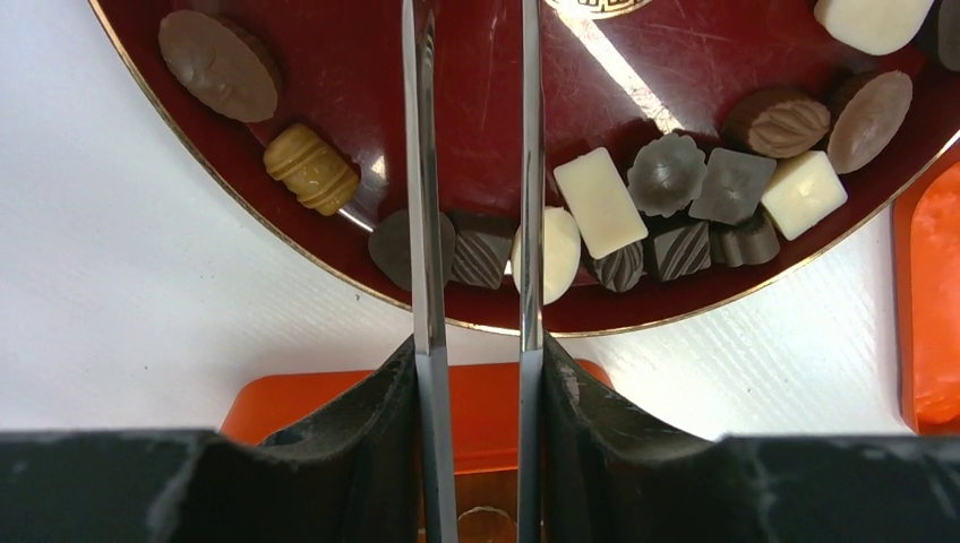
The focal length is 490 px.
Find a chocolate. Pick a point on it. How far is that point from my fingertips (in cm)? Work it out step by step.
Where the fingertips would meet: pixel (481, 334), depth ≈ 14.9 cm
Chocolate: pixel (221, 65), depth ≈ 14.7 cm
Ahead = object depth - fingertip depth = 14.7 - 14.9 = -0.2 cm
Right of the fingertips ≈ -7.8 cm
Down from the fingertips ≈ -8.2 cm
Total distance = √(ahead² + right² + down²) = √((-0.2)² + (-7.8)² + (-8.2)²) = 11.3 cm
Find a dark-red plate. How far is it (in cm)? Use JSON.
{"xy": [651, 70], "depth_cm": 17.5}
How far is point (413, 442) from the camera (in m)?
0.098
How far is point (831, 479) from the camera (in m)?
0.032
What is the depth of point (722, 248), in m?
0.196
